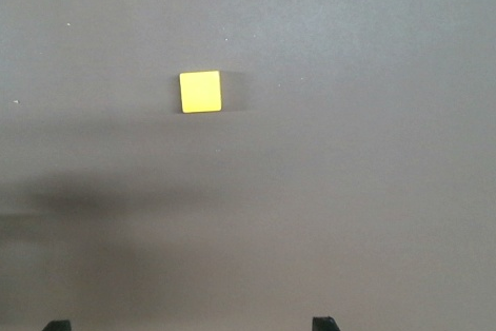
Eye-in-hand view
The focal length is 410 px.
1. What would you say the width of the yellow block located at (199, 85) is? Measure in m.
0.051
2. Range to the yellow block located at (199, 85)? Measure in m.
0.528
